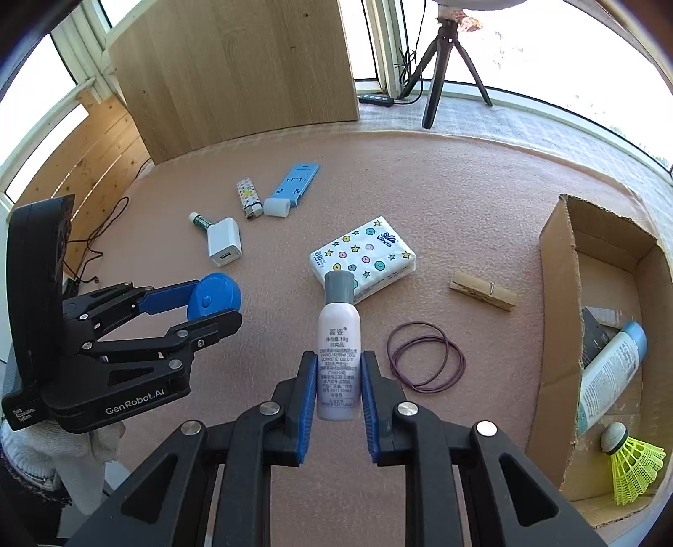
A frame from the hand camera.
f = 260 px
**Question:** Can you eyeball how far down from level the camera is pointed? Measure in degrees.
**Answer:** 57

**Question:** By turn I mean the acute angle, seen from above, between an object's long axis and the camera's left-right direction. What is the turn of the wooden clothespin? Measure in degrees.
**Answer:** 28

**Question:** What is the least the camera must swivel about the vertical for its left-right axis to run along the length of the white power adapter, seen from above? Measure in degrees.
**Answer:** 50

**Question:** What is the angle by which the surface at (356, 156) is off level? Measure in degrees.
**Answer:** 0

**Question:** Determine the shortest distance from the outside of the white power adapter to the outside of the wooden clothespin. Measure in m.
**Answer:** 0.209

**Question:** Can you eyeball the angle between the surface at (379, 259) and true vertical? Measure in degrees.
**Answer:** 88

